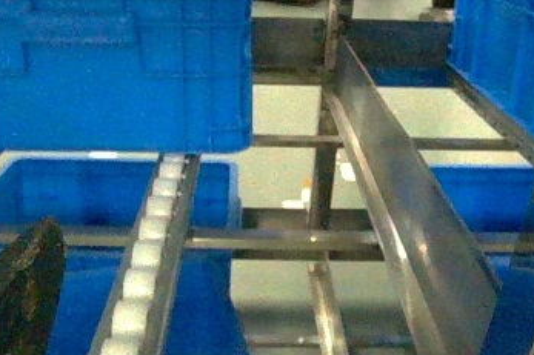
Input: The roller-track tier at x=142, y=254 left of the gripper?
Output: Yes.
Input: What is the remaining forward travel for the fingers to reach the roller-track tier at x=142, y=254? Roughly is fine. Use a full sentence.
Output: The axial distance from the jaws to the roller-track tier at x=142, y=254 is 11 in.
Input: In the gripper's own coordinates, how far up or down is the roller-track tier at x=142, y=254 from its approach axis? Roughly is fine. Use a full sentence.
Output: For the arm to point straight at the roller-track tier at x=142, y=254, its up/down shift in the tool frame is 11 in down.
